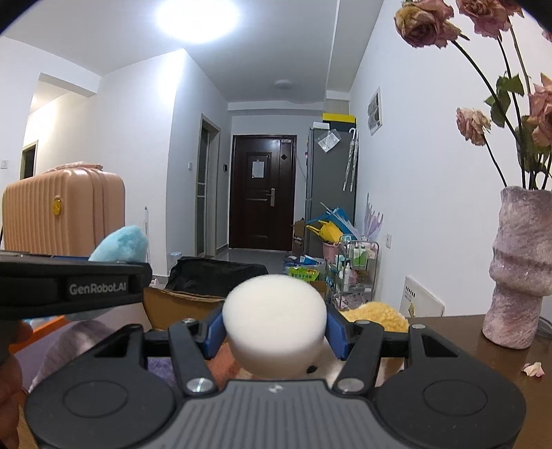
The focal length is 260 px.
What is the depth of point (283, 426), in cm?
4.3
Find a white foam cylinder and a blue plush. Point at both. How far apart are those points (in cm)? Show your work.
White foam cylinder: at (273, 315), depth ≈ 11.9 cm
Blue plush: at (127, 244), depth ≈ 15.8 cm
Gap in the image plane ≈ 10.8 cm
Depth gap = 15.8 - 11.9 = 3.9 cm
Distance = √(gap in the image plane² + depth gap²) = √(10.8² + 3.9²) = 11.5 cm
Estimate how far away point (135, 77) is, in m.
2.268
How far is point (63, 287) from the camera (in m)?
0.071
